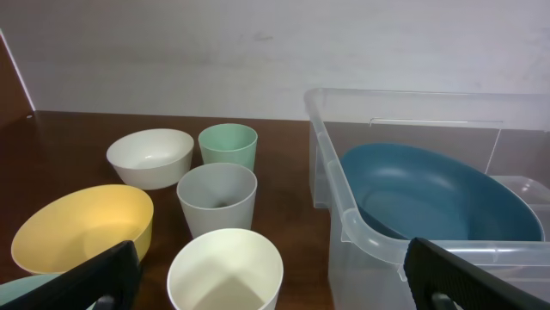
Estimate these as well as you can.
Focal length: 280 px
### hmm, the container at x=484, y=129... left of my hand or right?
Hmm, right.

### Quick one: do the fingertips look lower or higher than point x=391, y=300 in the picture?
The fingertips are higher in the picture.

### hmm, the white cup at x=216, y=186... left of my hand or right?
Hmm, left.

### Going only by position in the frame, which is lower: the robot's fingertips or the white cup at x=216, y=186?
In the frame, the robot's fingertips appear lower than the white cup at x=216, y=186.

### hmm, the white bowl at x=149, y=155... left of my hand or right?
Hmm, left.

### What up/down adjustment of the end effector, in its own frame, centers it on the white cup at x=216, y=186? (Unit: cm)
Shift 9.6 centimetres down.

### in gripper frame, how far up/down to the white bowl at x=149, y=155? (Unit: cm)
It's 12.6 centimetres down.

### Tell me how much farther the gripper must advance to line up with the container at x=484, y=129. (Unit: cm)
About 30.5 centimetres, forward only.

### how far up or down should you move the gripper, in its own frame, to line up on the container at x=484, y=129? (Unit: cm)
Move 7.0 centimetres down.

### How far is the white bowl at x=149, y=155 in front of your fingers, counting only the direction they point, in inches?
Close to 13.2 inches.

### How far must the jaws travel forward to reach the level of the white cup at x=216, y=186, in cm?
19.4 centimetres ahead.

